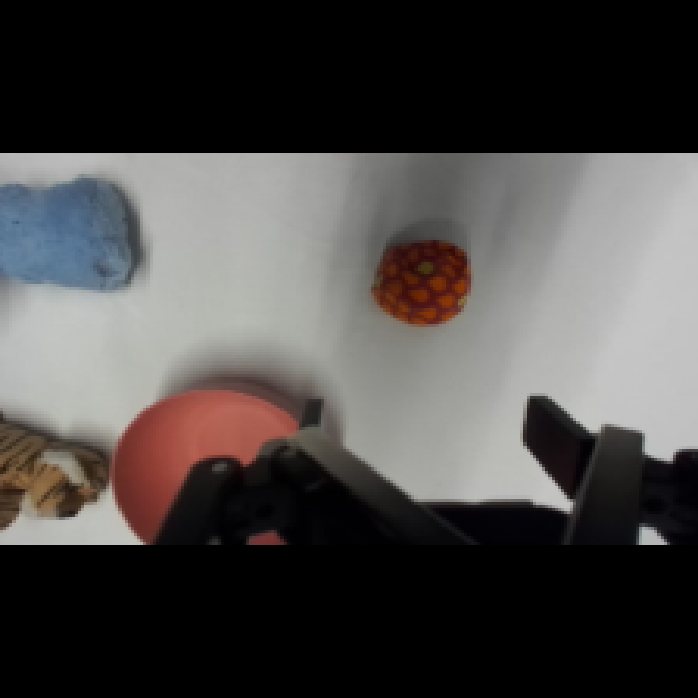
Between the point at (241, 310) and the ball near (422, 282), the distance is 0.152 m.
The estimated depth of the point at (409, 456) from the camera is 0.350 m.
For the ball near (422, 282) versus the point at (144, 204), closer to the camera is the ball near (422, 282).
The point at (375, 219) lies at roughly 0.293 m from the camera.
